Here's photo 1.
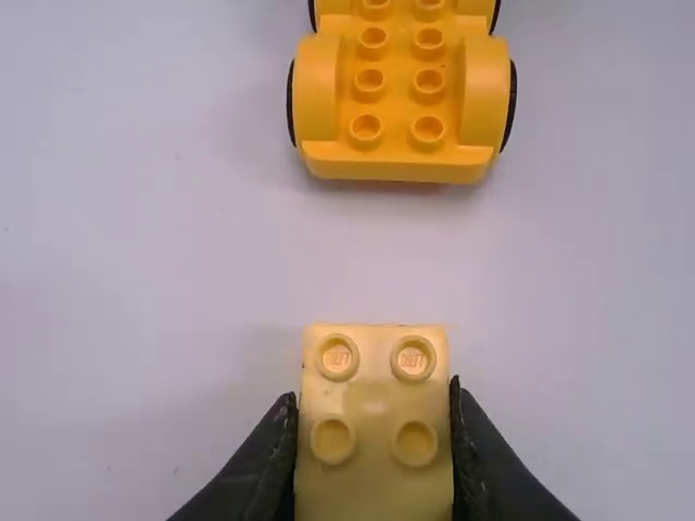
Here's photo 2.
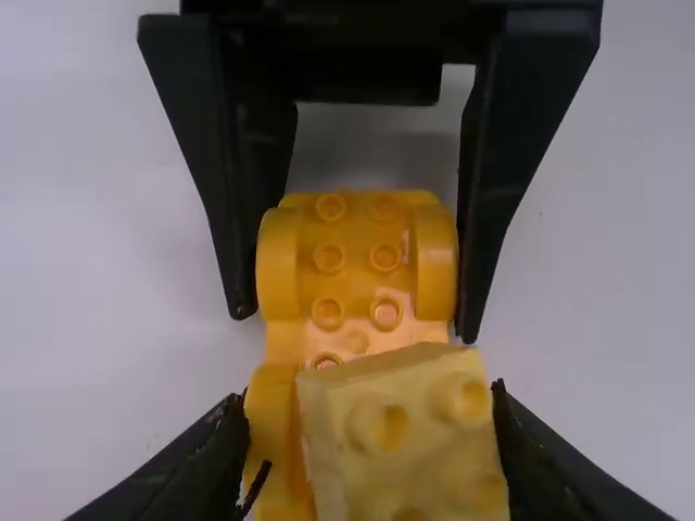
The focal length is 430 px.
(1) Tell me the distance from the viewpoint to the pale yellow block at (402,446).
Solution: Roughly 7.7 cm.
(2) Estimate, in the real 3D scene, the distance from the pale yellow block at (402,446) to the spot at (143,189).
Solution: Roughly 13.6 cm.
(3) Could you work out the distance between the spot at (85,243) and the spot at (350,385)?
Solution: Roughly 12.5 cm.
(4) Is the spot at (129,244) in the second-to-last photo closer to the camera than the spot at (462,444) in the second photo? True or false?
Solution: False.
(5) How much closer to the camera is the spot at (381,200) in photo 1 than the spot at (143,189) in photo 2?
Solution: 3.1 cm.
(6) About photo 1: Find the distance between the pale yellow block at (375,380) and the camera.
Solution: Roughly 9.0 cm.
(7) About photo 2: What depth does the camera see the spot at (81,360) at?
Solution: Roughly 13.8 cm.
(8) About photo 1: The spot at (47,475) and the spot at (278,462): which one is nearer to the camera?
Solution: The spot at (278,462).
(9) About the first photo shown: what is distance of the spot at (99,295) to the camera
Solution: Roughly 12.2 cm.
